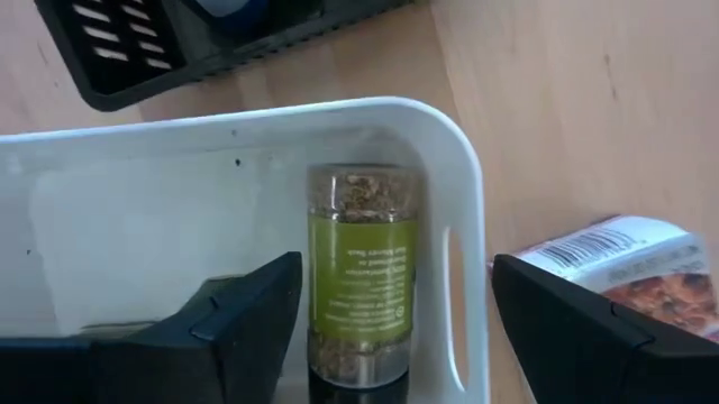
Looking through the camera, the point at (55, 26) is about eleven centimetres away.
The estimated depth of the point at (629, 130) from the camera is seventeen centimetres.
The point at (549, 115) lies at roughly seventeen centimetres from the camera.
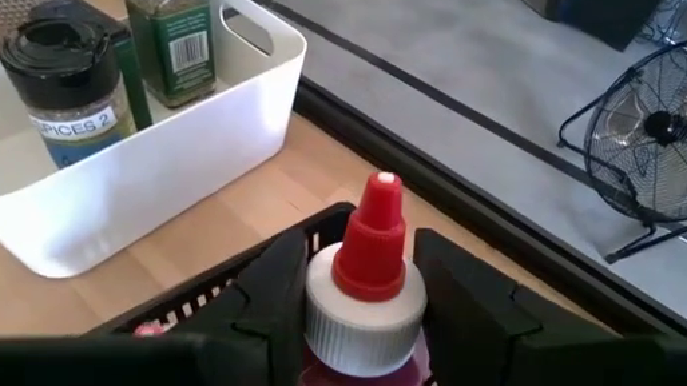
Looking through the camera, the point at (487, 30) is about two hundred twenty-two centimetres away.
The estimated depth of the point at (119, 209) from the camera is twenty-two centimetres.
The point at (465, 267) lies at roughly eight centimetres from the camera.
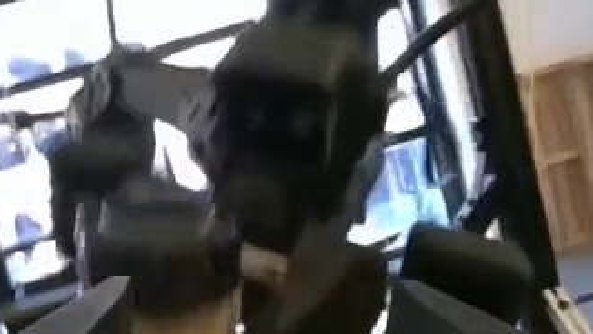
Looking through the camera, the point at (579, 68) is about three hundred fifty centimetres away.
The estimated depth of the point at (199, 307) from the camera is fourteen centimetres.
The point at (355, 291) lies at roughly twenty centimetres from the camera.
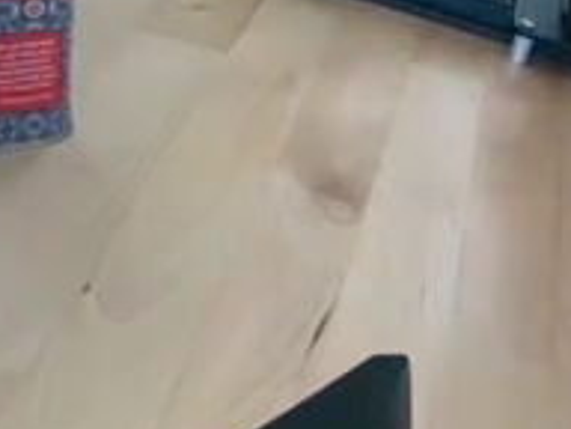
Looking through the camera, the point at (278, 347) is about thirty-eight centimetres away.
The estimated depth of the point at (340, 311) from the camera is forty centimetres.
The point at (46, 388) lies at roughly thirty-six centimetres from the camera.
